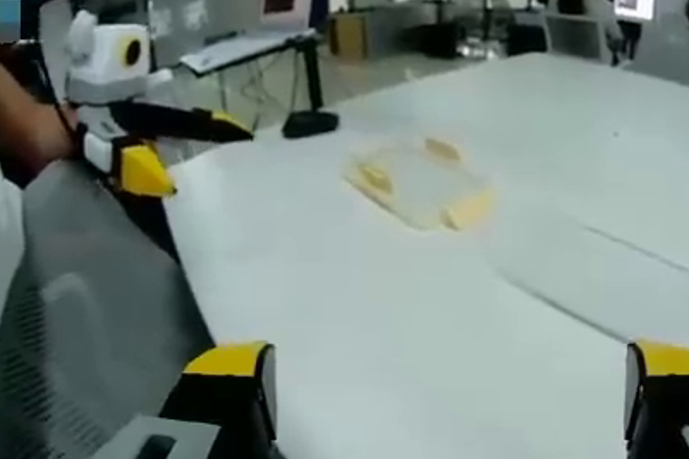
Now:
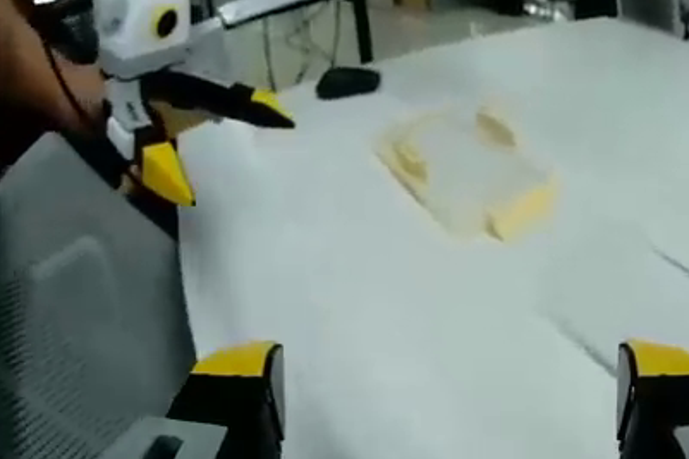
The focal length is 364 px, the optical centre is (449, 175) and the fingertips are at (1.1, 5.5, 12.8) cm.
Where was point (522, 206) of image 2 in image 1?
[472, 205]
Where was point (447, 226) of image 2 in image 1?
[411, 224]
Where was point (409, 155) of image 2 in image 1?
[375, 173]
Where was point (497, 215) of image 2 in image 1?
[453, 213]
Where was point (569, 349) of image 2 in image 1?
[526, 301]
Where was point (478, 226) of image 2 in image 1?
[437, 222]
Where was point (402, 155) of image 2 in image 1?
[369, 174]
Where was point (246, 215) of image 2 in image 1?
[229, 238]
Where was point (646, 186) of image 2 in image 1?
[577, 183]
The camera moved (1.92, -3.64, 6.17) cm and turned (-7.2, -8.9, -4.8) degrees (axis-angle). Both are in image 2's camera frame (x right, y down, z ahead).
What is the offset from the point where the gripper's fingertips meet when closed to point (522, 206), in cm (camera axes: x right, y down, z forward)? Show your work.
Same point in image 1: (472, 205)
Lens distortion: small
Corrected for the turn = (472, 205) rotated by (7.2, 8.9, 4.8) degrees = (529, 164)
Disparity in y = 164 − 206 = -42 px
Pixels from centre = 164 − 175 = -11 px
Depth = (focal length × move down − pixels from centre × move ahead) / disparity = (364 × (-3.64) − (-11) × 6.17) / (-42) = (-1324.96 − (-67.87)) / (-42) = -1257.09 / (-42) = 29.9 cm
Right of the camera = (x − centre x) × depth / focal length = (522 − 449) × 29.9 / 364 = 6.0 cm
Down from the camera = (y − centre y) × depth / focal length = (206 − 175) × 29.9 / 364 = 2.5 cm
Offset = (right, down, depth) − fingertips = (6.0, 2.5, 29.9) − (1.1, 5.5, 12.8) = (4.9, -3.0, 17.1) cm
Would closing now pinch that exact spot? no
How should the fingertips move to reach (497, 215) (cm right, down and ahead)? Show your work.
Same point in image 1: (453, 213)
Lens distortion: small
Corrected for the turn = (453, 213) rotated by (7.2, 8.9, 4.8) degrees = (509, 170)
Disparity in y = 170 − 215 = -45 px
Pixels from centre = 170 − 175 = -5 px
Depth = (focal length × move down − pixels from centre × move ahead) / disparity = (364 × (-3.64) − (-5) × 6.17) / (-45) = (-1324.96 − (-30.85)) / (-45) = -1294.11 / (-45) = 28.8 cm
Right of the camera = (x − centre x) × depth / focal length = (497 − 449) × 28.8 / 364 = 3.8 cm
Down from the camera = (y − centre y) × depth / focal length = (215 − 175) × 28.8 / 364 = 3.2 cm
Offset = (right, down, depth) − fingertips = (3.8, 3.2, 28.8) − (1.1, 5.5, 12.8) = (2.7, -2.3, 16.0) cm
Would closing now pinch that exact spot? no
